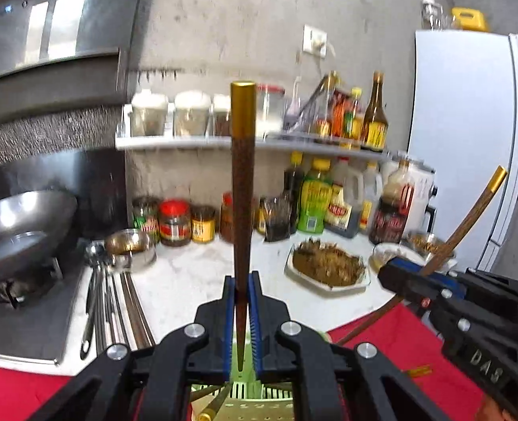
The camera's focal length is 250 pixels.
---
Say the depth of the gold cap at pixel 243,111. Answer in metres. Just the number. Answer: 0.060
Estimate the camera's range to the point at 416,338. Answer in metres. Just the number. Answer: 0.375
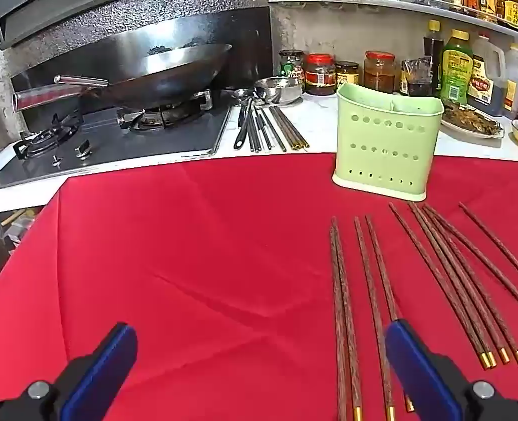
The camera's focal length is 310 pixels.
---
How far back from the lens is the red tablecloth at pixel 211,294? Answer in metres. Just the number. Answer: 0.305
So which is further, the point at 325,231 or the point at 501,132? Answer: point at 501,132
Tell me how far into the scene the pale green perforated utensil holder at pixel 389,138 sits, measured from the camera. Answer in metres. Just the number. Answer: 0.369
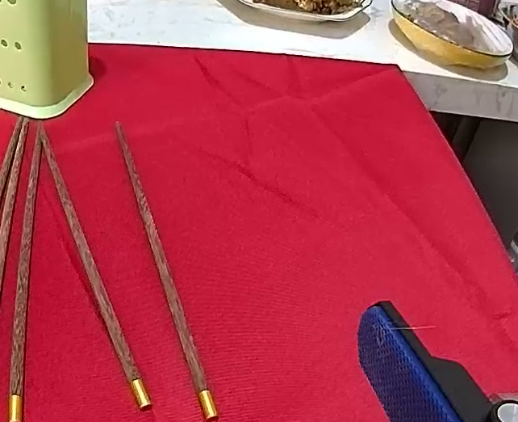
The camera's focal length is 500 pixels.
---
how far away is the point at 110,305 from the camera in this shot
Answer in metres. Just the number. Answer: 0.272
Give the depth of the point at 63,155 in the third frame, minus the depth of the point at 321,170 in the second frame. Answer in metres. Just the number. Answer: -0.116
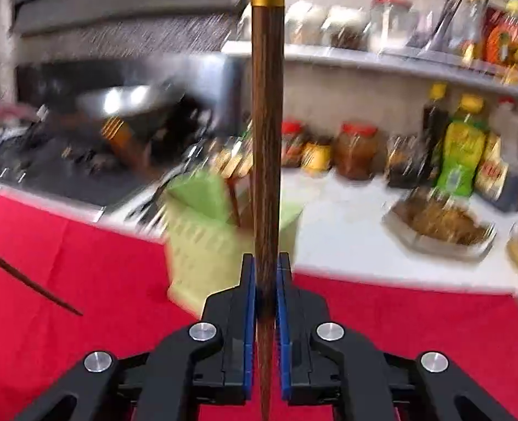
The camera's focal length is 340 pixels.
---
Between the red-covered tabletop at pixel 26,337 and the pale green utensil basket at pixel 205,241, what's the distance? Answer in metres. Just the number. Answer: 0.248
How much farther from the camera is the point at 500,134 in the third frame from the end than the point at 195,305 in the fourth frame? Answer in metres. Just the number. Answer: 0.162
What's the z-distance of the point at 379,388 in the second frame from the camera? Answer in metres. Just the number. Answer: 0.209
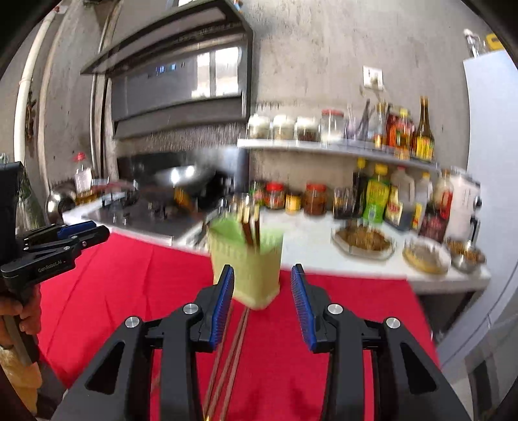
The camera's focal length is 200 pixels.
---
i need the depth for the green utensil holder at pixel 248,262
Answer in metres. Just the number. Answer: 0.340
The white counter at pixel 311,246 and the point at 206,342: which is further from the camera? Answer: white counter at pixel 311,246
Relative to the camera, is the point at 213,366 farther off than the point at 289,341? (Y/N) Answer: N.
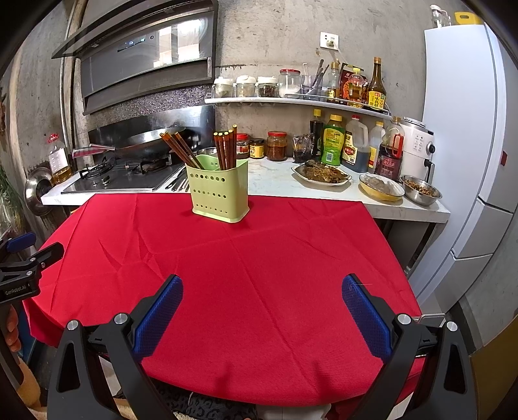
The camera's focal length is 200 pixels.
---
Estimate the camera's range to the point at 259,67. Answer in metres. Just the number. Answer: 0.703
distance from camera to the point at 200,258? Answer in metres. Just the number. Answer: 0.375
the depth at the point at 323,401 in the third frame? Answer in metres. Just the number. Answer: 0.260
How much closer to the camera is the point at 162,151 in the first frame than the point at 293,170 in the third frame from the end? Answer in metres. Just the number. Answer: 0.228
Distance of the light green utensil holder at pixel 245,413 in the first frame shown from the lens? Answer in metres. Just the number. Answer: 0.179
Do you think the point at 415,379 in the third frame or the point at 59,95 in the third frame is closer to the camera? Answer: point at 415,379 in the third frame
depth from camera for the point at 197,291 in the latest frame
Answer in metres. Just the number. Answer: 0.310
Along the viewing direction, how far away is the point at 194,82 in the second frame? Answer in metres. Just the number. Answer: 0.611
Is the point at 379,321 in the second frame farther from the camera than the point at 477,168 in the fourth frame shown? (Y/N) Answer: N.
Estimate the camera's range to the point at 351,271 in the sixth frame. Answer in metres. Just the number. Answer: 0.348
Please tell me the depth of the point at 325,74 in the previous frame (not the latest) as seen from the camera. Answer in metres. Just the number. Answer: 0.619
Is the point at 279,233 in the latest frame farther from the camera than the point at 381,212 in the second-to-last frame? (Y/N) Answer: N.
